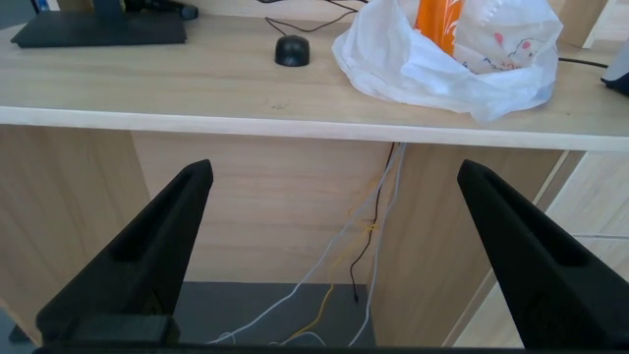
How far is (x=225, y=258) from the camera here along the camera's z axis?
46.91 inches

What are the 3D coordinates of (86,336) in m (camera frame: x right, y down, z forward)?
(-0.043, 0.029, 0.061)

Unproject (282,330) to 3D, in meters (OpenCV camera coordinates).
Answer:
(-0.107, 0.511, 1.127)

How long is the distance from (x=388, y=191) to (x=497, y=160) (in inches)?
18.41

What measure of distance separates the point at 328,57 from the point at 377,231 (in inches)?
27.03

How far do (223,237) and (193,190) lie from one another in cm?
106.1

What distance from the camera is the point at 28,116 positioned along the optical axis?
0.31 metres

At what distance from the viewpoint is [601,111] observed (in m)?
0.40

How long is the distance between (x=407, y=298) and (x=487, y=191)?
80.7 cm

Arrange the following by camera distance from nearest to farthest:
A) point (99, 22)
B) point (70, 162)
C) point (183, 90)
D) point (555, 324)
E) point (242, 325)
point (555, 324), point (183, 90), point (99, 22), point (70, 162), point (242, 325)

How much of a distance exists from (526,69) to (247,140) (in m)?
0.68

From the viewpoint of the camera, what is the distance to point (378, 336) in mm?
1090

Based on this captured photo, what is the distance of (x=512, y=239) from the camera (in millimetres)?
95

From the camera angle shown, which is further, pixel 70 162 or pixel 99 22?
pixel 70 162

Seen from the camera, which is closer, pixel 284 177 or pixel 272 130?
pixel 272 130

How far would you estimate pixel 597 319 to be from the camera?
0.220 feet

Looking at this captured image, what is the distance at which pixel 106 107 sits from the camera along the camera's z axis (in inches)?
12.41

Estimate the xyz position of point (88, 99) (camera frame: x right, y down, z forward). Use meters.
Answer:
(-0.230, -0.088, 0.328)

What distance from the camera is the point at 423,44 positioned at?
29.3 centimetres

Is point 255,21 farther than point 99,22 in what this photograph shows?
Yes

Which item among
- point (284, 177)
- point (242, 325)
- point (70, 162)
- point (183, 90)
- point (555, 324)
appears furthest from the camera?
point (242, 325)

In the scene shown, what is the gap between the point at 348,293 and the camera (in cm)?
121.7

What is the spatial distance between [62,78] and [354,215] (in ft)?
2.65
